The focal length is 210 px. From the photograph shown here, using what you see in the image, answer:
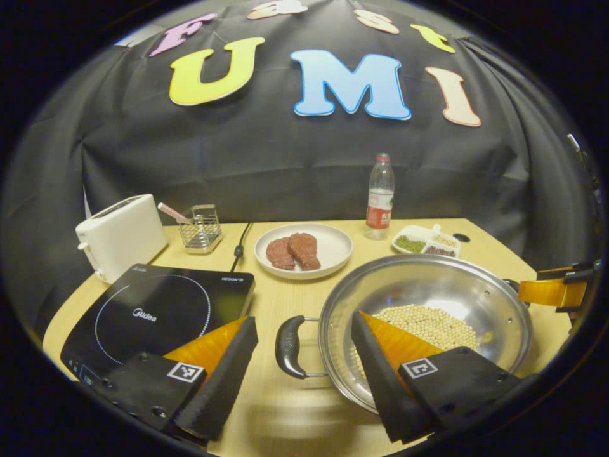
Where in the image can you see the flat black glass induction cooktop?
(158,315)

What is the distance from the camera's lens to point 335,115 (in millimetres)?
507

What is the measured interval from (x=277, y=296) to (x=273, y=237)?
209 mm

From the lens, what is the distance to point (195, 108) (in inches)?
18.39

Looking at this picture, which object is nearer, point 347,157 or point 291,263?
point 291,263

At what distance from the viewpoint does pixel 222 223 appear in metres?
0.64

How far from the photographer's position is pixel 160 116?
1.491 ft

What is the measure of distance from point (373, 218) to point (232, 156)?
1.473 feet

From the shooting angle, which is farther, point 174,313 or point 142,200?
point 142,200

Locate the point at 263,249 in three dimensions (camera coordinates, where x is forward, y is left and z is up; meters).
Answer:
(0.461, 0.095, -0.056)

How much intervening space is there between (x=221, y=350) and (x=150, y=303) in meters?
0.23

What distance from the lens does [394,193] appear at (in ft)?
1.93

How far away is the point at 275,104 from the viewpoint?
488mm

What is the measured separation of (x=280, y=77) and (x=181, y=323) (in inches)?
27.73

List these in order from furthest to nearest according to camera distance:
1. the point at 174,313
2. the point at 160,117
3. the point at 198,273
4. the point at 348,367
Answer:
the point at 160,117, the point at 198,273, the point at 174,313, the point at 348,367

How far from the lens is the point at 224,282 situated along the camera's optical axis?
11.42 inches

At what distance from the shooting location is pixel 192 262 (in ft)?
1.44

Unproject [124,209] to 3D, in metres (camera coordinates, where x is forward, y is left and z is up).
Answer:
(0.335, 0.421, 0.054)
